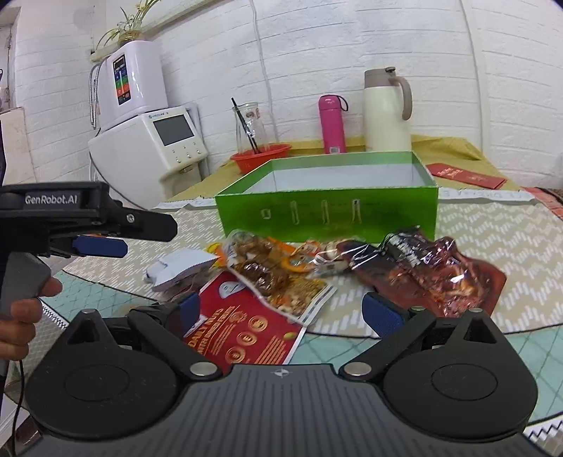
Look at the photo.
Comparing the spot at (x=398, y=190) and the spot at (x=428, y=162), the more distant object is the spot at (x=428, y=162).
Judging by eye, the spot at (x=212, y=229) is 42 centimeters from the camera.
From the viewpoint of this photo, the spot at (x=434, y=224) is 26 centimeters away.
The spot at (x=122, y=221) appears at a camera distance of 13 centimeters.
Of the spot at (x=248, y=270) and the spot at (x=123, y=406), the more distant from the viewpoint is the spot at (x=248, y=270).
